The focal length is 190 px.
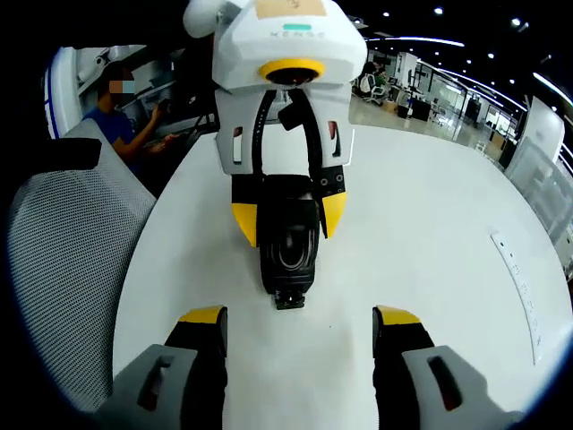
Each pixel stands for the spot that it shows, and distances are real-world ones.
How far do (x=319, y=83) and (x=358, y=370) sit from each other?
0.212 metres

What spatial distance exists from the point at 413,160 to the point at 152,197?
0.530m

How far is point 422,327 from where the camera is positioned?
0.069m

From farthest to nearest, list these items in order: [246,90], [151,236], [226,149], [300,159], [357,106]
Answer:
[357,106] > [300,159] > [151,236] > [226,149] > [246,90]

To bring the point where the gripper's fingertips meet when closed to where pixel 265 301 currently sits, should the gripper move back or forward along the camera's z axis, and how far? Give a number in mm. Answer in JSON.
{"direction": "forward", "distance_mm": 34}

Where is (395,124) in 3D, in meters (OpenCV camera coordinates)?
(1.829, -1.708, 2.727)

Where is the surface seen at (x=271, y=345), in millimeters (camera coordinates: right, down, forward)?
(-17, 103, 132)

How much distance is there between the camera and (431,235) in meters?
0.210

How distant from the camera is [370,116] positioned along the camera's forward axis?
292.7 cm

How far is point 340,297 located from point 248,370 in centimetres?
10.5

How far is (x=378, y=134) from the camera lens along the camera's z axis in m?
0.445

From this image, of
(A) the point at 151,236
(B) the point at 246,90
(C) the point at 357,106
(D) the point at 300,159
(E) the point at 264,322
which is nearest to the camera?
(B) the point at 246,90

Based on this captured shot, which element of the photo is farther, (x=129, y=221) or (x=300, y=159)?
(x=300, y=159)

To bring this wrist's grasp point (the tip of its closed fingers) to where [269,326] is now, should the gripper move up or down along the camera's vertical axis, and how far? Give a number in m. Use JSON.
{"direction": "down", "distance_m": 0.029}

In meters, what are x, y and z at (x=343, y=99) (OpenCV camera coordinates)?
(0.033, -0.080, 0.104)

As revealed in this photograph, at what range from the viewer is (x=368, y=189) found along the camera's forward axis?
10.75 inches

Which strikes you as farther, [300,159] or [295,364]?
[300,159]

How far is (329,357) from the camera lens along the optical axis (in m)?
0.124

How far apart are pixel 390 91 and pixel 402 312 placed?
510.4 cm

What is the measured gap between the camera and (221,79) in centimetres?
6.6

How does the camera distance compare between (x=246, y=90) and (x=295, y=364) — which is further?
(x=295, y=364)

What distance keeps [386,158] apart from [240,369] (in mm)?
421

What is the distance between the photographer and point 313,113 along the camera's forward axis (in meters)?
0.111

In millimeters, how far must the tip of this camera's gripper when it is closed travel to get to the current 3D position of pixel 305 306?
35

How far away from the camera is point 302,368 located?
0.118 m

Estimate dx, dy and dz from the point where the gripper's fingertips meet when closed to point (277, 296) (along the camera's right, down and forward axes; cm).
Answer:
(-1.7, 0.3, 2.7)

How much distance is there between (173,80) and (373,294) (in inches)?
54.78
